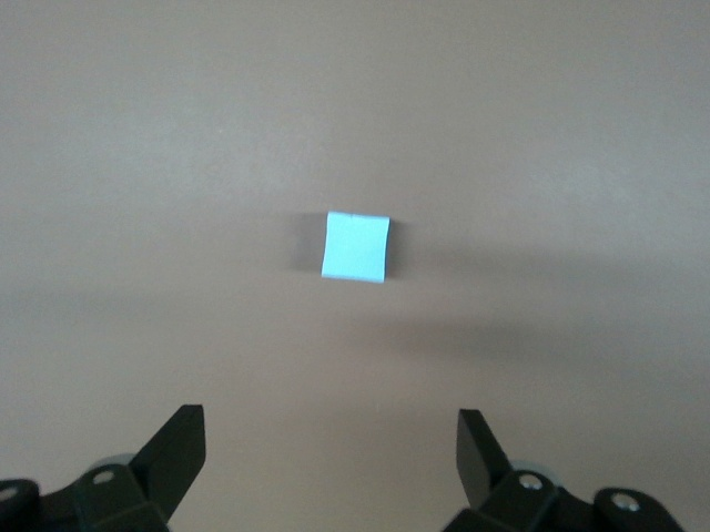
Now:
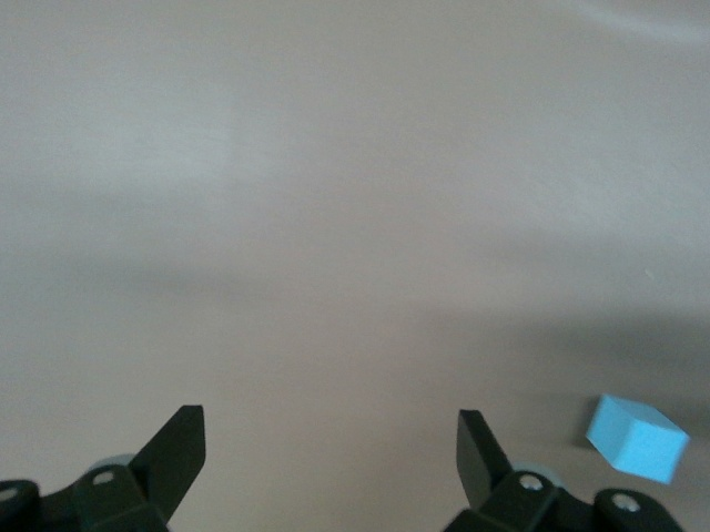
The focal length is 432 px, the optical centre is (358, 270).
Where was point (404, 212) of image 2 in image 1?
[626, 201]
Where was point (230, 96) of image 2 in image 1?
[444, 81]
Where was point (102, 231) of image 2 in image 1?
[292, 231]
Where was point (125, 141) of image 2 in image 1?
[324, 130]
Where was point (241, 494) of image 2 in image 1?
[435, 516]
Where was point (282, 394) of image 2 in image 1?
[487, 402]
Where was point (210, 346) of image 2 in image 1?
[410, 354]
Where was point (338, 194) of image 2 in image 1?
[558, 184]
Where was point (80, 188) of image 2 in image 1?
[268, 184]
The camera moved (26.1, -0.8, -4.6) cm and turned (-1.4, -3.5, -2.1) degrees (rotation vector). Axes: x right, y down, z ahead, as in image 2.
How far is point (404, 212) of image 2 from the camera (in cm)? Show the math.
In image 1: (626, 201)
Lens distortion: small
Corrected for the turn = (626, 201) rotated by (1.4, 3.5, 2.1) degrees = (668, 198)
Disparity in x = 668 − 404 = 264 px
Pixels from centre = 668 − 358 = 310 px
Depth = (focal length × move right − pixels from centre × move ahead) ÷ disparity = (432 × 26.1 − 310 × (-4.6)) ÷ 264 = (11275.2 − (-1426)) ÷ 264 = 12701.2 ÷ 264 = 48.1 cm
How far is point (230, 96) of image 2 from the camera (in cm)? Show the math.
In image 1: (444, 81)
Lens distortion: small
Corrected for the turn = (444, 81) rotated by (1.4, 3.5, 2.1) degrees = (480, 69)
Disparity in x = 480 − 230 = 250 px
Pixels from centre = 480 − 358 = 122 px
Depth = (focal length × move right − pixels from centre × move ahead) ÷ disparity = (432 × 26.1 − 122 × (-4.6)) ÷ 250 = (11275.2 − (-561.2)) ÷ 250 = 11836.4 ÷ 250 = 47.3 cm
